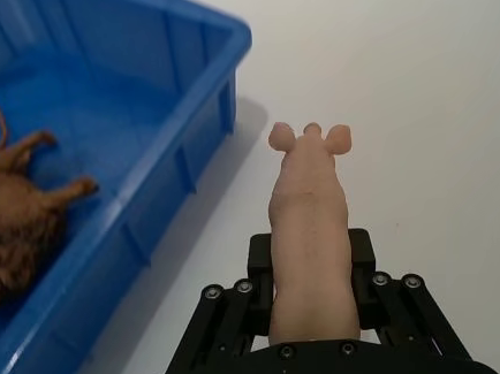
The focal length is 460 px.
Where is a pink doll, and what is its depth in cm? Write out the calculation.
Location: (309, 218)
Opposite edges: (271, 233), (347, 232)
Apparent span = √((347 − 271)² + (233 − 232)²) = 76 px
Actual span ≈ 2.6 cm
Distance = focal length × actual span ÷ apparent span = 460 × 2.6 ÷ 76 = 15.7 cm
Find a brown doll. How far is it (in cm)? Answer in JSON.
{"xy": [9, 226], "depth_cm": 20.5}
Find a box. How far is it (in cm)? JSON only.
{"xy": [224, 40], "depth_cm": 25.0}
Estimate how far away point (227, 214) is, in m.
0.26
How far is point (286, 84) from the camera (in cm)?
32.3
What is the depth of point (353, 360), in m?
0.11
